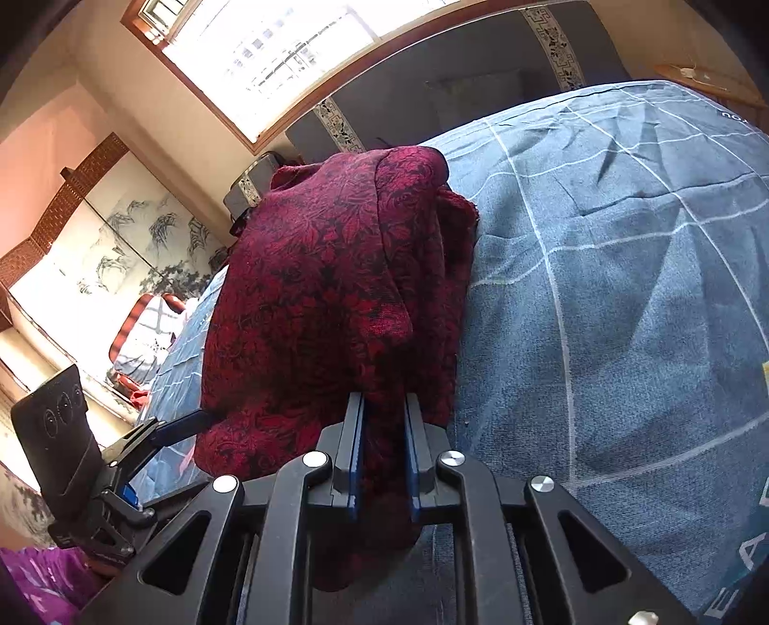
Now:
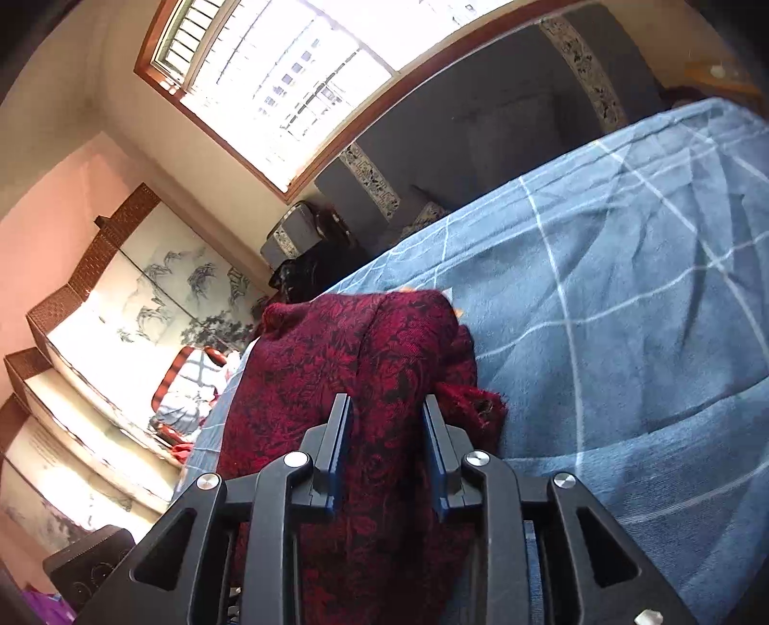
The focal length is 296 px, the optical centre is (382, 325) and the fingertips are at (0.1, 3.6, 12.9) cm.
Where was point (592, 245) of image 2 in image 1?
[534, 146]
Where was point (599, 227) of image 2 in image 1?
[541, 137]
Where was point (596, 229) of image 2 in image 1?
[538, 138]
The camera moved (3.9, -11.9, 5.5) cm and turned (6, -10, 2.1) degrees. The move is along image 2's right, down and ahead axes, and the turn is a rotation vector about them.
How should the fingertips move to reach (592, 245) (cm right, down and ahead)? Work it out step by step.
Same point in image 1: (534, 146)
Lens distortion: too large to triangulate
Depth by eye ≈ 18.5 cm
Right of the camera ≈ 16.6 cm
Down from the camera ≈ -6.3 cm
From the fingertips = (right, down, depth) - fingertips = (16.6, -6.3, 18.5) - (0.1, 3.6, 12.9) = (16.5, -9.9, 5.6) cm
If I closed now, would that point be between the fingertips? no
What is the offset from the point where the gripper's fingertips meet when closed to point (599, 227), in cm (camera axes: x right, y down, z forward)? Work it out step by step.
Same point in image 1: (541, 137)
Lens distortion: too large to triangulate
Depth by eye ≈ 18.9 cm
Right of the camera ≈ 18.2 cm
Down from the camera ≈ -8.3 cm
From the fingertips = (right, down, depth) - fingertips = (18.2, -8.3, 18.9) - (0.1, 3.6, 12.9) = (18.1, -11.9, 6.0) cm
If I closed now, would that point be between the fingertips? no
